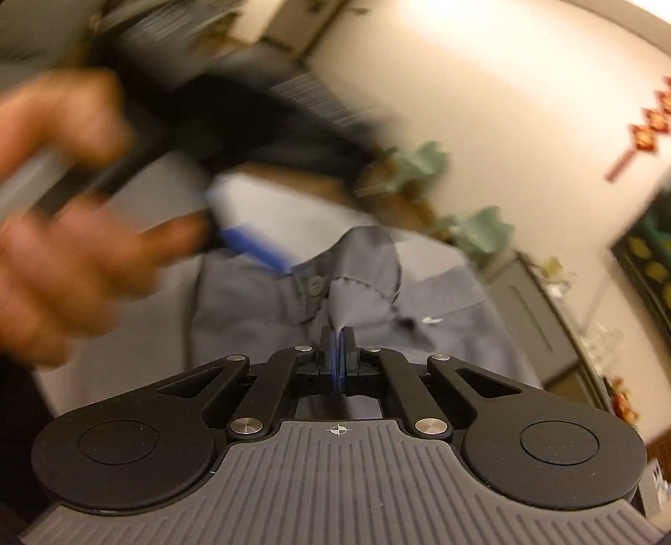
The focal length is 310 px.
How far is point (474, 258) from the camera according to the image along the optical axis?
1.801 meters

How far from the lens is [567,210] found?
1535mm

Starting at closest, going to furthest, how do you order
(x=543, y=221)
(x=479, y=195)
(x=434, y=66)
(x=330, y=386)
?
(x=330, y=386) → (x=543, y=221) → (x=479, y=195) → (x=434, y=66)

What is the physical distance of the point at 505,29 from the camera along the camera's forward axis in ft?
6.131

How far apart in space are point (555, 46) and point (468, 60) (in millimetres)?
846

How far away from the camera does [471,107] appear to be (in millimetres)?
2127

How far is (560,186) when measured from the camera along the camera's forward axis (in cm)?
157.3

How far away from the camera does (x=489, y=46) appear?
2.010 metres

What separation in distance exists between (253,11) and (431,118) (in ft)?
10.940

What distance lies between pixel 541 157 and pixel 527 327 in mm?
1153

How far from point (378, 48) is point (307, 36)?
1739 millimetres

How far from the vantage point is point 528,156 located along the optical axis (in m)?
1.756

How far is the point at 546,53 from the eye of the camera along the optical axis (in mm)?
1611

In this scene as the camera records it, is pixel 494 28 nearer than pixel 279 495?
No

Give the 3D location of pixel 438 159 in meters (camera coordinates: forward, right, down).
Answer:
(2.225, 0.754, -0.844)

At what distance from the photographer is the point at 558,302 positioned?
4.895ft

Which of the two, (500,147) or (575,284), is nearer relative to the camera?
(575,284)

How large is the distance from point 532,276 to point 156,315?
1.663 m

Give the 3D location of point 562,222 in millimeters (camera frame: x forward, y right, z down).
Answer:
(1555, 1354, -284)

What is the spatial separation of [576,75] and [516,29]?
0.790 m

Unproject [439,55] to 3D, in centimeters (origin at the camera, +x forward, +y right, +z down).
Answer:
(241.7, 96.2, -208.2)

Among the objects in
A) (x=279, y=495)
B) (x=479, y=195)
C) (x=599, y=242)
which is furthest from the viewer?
(x=479, y=195)

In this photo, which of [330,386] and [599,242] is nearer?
[330,386]
